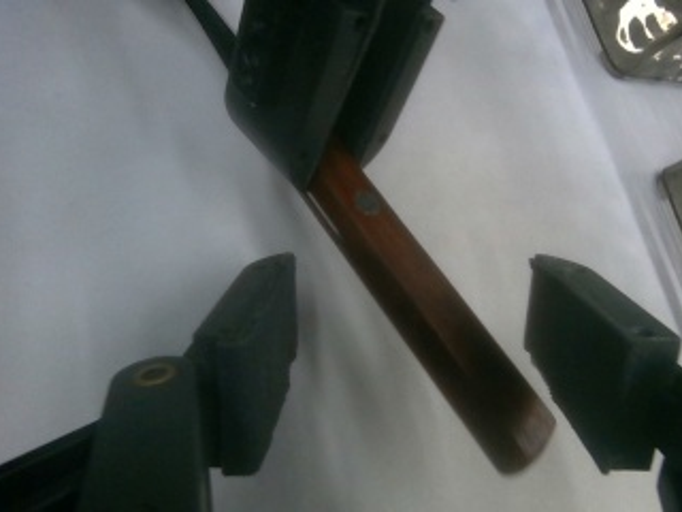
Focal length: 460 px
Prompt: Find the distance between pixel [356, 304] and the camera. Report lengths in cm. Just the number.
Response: 12.7

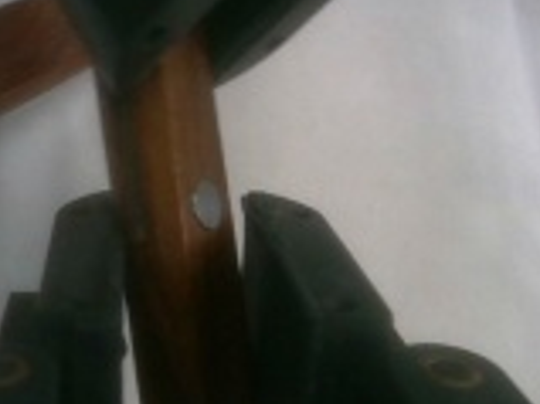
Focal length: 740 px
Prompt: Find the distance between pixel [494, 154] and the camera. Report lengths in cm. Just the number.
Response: 21.5

